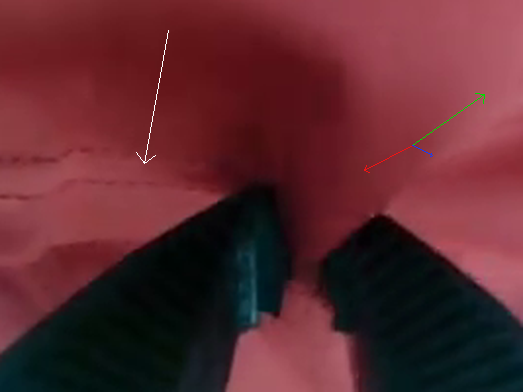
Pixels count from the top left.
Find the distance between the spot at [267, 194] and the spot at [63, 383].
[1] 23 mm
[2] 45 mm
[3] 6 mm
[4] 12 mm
2

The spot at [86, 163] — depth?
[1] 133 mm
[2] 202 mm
1

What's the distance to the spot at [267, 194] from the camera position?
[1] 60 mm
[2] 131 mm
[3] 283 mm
2

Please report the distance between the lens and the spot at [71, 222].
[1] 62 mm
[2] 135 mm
2

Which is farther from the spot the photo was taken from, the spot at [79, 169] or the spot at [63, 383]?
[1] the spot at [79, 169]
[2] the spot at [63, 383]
1

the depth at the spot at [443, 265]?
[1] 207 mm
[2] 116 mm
2

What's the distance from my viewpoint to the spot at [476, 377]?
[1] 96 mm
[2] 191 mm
1

